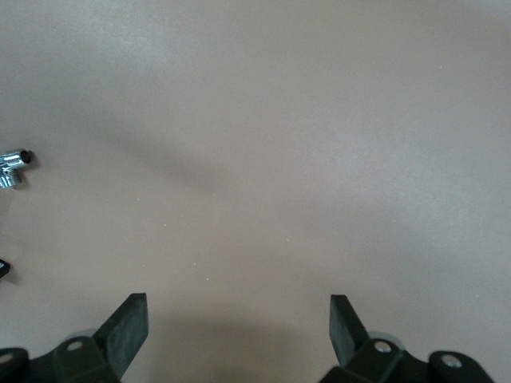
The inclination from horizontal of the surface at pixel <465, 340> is 0 degrees.
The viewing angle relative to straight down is 12 degrees.
